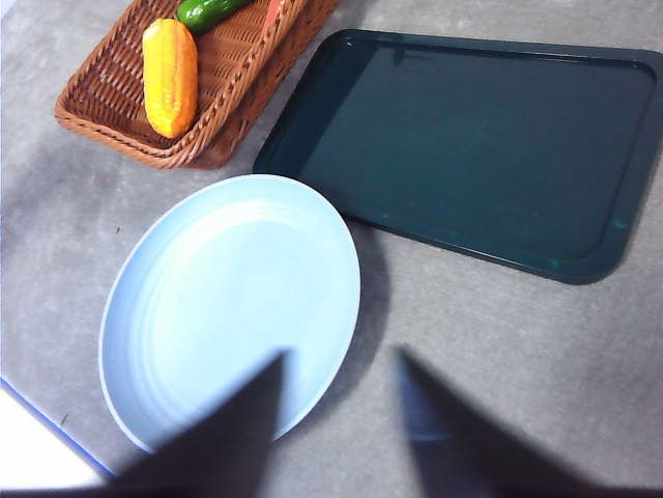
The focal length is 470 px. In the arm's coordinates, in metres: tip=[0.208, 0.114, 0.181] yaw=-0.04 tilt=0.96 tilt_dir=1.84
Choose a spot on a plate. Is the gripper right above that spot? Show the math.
Plate: pixel (227, 301)
Going straight down, the gripper lands at: (457, 441)
Offset right in the picture ≈ -0.155 m
Offset up in the picture ≈ 0.102 m
Picture right, in the arm's axes = (cos(yaw), sin(yaw)) = (cos(-0.04), sin(-0.04)) = (0.999, -0.040)
Picture up, in the arm's axes = (-sin(yaw), cos(yaw)) = (0.040, 0.999)
Move = offset right × picture right + offset up × picture up = -0.155 × (0.999, -0.040) + 0.102 × (0.040, 0.999) = (-0.151, 0.108) m
Target = tip + move = (0.208, 0.114) + (-0.151, 0.108) = (0.057, 0.222) m
Length of the move = √((-0.151)² + 0.108²) = 0.186 m
Lined up (within 0.02 m)? 0.186 ≥ 0.02, so no
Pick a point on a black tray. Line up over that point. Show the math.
Black tray: pixel (487, 144)
Going straight down, the gripper lands at: (457, 441)
Offset right in the picture ≈ 0.044 m
Offset up in the picture ≈ 0.182 m
Picture right, in the arm's axes = (cos(yaw), sin(yaw)) = (cos(-0.04), sin(-0.04)) = (0.999, -0.040)
Picture up, in the arm's axes = (-sin(yaw), cos(yaw)) = (0.040, 0.999)
Move = offset right × picture right + offset up × picture up = 0.044 × (0.999, -0.040) + 0.182 × (0.040, 0.999) = (0.051, 0.180) m
Target = tip + move = (0.208, 0.114) + (0.051, 0.180) = (0.259, 0.294) m
Length of the move = √(0.051² + 0.180²) = 0.187 m
Lined up to begin with (within 0.02 m)? 0.187 ≥ 0.02, so no
